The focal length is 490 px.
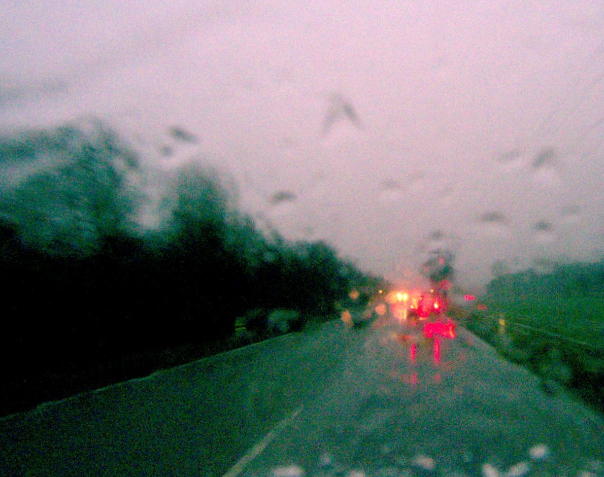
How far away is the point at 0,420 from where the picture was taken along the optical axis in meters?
7.31

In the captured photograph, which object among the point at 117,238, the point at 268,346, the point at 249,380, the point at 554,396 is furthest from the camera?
the point at 117,238

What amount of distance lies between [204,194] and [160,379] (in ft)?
51.4

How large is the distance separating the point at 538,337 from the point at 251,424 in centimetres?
1057

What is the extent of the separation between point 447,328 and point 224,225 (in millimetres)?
11714

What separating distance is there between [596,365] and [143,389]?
8.64 meters

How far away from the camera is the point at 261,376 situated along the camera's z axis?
9861 millimetres

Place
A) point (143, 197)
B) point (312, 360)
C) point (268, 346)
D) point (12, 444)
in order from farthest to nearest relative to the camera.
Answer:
point (143, 197)
point (268, 346)
point (312, 360)
point (12, 444)

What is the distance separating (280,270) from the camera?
37.7m

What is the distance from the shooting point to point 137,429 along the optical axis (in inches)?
248

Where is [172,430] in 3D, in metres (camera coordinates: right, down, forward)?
(-1.47, 2.26, 6.08)

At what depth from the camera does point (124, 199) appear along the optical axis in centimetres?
2400

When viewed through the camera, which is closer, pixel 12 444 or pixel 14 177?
pixel 12 444

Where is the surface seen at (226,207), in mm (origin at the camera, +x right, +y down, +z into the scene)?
(-3234, -1348, 24597)

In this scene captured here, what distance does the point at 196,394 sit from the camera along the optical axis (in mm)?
8318

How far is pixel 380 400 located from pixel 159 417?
2.93 metres

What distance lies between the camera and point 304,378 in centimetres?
949

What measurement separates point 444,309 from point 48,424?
1770cm

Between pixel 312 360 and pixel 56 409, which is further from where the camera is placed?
pixel 312 360

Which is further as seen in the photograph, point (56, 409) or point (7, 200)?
point (7, 200)

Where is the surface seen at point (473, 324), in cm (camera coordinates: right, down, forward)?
(607, 295, 1639)

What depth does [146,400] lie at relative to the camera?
826 cm

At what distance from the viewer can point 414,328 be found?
71.5ft
